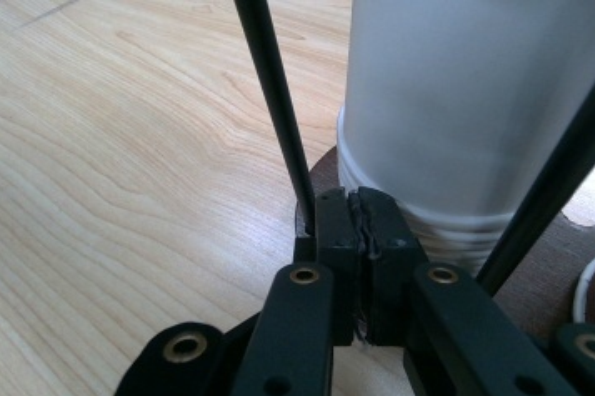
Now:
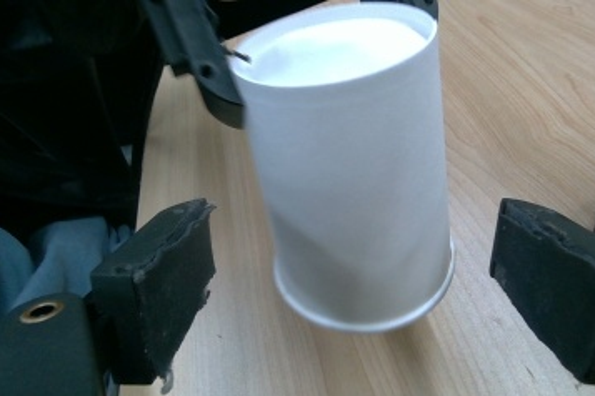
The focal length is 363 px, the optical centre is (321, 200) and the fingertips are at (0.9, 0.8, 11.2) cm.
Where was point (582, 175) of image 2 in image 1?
[270, 180]
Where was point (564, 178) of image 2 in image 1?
[253, 191]
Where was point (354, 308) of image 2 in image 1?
out of view
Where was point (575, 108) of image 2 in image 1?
[242, 107]
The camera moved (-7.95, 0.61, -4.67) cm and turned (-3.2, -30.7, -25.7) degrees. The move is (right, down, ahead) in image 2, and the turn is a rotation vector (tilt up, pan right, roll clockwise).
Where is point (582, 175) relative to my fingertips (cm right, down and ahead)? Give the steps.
In image 1: (270, 180)
Lens distortion: small
With the camera's turn undone = (270, 180) rotated by (3.2, 30.7, 25.7) degrees = (487, 182)
Parallax in x = 487 - 582 = -95 px
Pixels from centre = 487 - 321 = 166 px
Depth = (focal length × move right - pixels from centre × move ahead) / parallax = (363 × (-7.95) - 166 × (-4.67)) / (-95) = (-2885.85 - (-775.22)) / (-95) = -2110.63 / (-95) = 22.2 cm
Right of the camera ≈ 16.1 cm
Down from the camera ≈ -1.6 cm
Offset = (right, down, depth) - fingertips = (16.1, -1.6, 22.2) - (0.9, 0.8, 11.2) = (15.2, -2.4, 11.0) cm
Between the fingers? no
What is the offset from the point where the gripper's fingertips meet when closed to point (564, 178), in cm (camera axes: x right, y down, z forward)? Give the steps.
In image 1: (253, 191)
Lens distortion: small
With the camera's turn undone = (253, 191) rotated by (3.2, 30.7, 25.7) degrees = (463, 185)
Parallax in x = 463 - 564 = -101 px
Pixels from centre = 463 - 321 = 142 px
Depth = (focal length × move right - pixels from centre × move ahead) / parallax = (363 × (-7.95) - 142 × (-4.67)) / (-101) = (-2885.85 - (-663.14)) / (-101) = -2222.71 / (-101) = 22.0 cm
Right of the camera = (x - centre x) × depth / focal length = (564 - 321) × 22.0 / 363 = 14.7 cm
Down from the camera = (y - centre y) × depth / focal length = (178 - 200) × 22.0 / 363 = -1.3 cm
Offset = (right, down, depth) - fingertips = (14.7, -1.3, 22.0) - (0.9, 0.8, 11.2) = (13.8, -2.1, 10.8) cm
Between the fingers? no
